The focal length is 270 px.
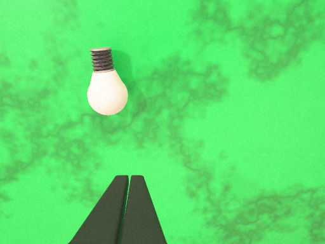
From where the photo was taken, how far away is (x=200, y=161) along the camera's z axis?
0.179 meters

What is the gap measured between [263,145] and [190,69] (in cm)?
7.0

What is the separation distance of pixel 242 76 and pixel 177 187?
85mm

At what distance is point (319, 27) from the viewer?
149 mm

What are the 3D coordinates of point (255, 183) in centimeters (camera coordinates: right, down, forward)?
(6.4, 4.2, 18.5)

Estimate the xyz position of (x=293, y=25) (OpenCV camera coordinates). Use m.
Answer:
(0.072, -0.053, 0.148)

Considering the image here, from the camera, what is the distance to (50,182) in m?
0.184

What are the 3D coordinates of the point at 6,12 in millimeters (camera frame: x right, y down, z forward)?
(-84, -59, 145)

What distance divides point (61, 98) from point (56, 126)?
0.062 feet

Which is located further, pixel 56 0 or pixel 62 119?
pixel 62 119

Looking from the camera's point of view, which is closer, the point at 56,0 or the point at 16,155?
the point at 56,0

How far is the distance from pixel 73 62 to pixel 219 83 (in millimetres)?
86

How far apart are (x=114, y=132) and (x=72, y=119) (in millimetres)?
27

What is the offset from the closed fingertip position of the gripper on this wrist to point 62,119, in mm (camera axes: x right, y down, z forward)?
(-50, -23, 66)

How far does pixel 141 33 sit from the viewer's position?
0.149 metres

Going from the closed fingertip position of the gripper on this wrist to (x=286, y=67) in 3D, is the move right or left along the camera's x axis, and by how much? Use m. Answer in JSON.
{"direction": "right", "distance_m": 0.085}

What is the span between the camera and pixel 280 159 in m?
0.179

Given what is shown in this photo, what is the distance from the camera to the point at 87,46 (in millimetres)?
152

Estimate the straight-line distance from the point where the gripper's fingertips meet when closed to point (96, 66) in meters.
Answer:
0.069

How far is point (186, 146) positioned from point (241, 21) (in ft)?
0.266

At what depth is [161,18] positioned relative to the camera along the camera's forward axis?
14.7cm

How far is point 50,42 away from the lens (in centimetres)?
15.1

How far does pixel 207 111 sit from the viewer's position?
0.545 feet
